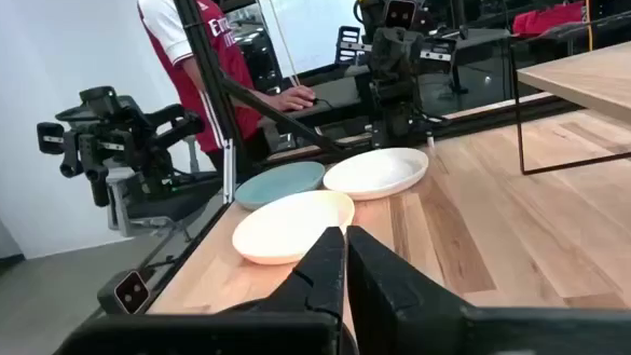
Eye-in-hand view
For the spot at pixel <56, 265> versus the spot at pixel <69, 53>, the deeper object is the spot at pixel <56, 265>.
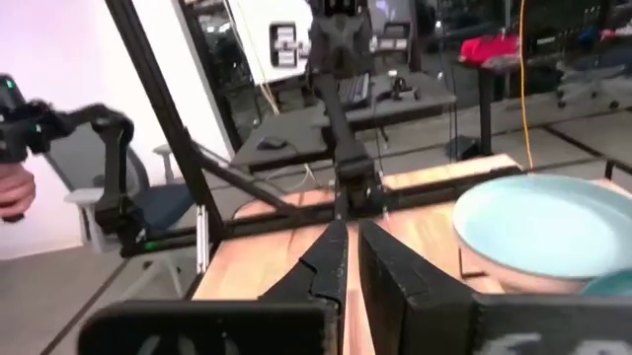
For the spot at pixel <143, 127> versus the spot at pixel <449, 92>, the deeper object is the spot at pixel <143, 127>.
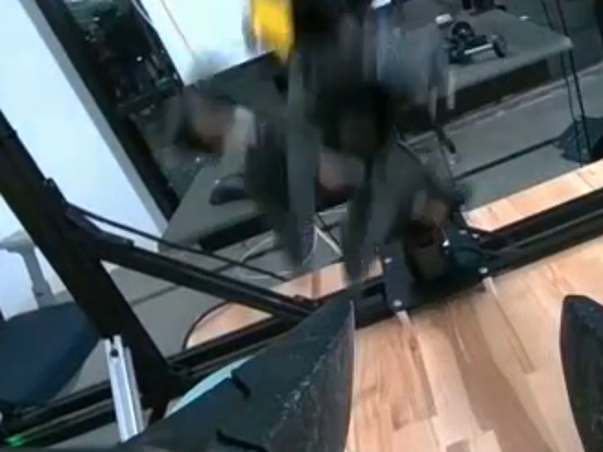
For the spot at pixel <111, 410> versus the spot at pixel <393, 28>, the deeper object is the spot at pixel <111, 410>.
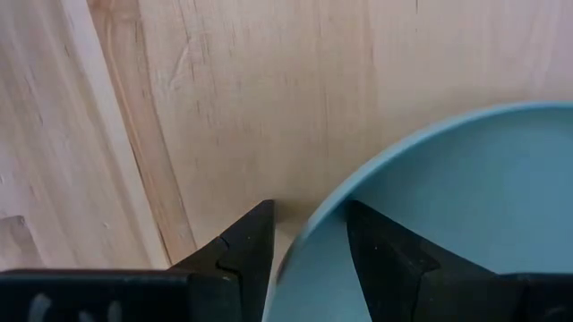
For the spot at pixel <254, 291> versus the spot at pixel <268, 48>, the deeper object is the spot at pixel <268, 48>.
